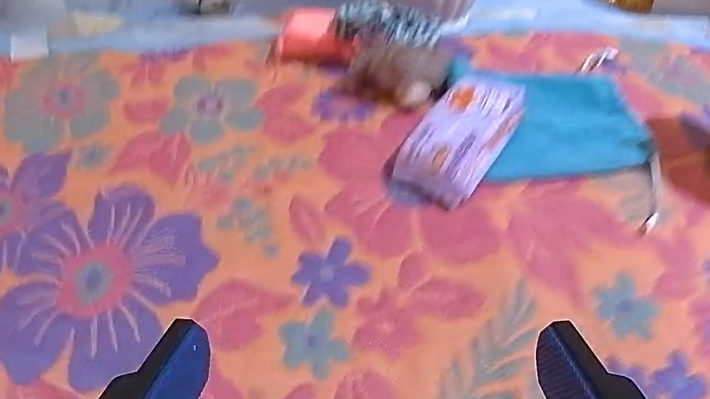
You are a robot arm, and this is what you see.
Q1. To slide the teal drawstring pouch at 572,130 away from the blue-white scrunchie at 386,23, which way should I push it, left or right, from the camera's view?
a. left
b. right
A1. b

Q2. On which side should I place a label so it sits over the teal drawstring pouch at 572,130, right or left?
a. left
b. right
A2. b

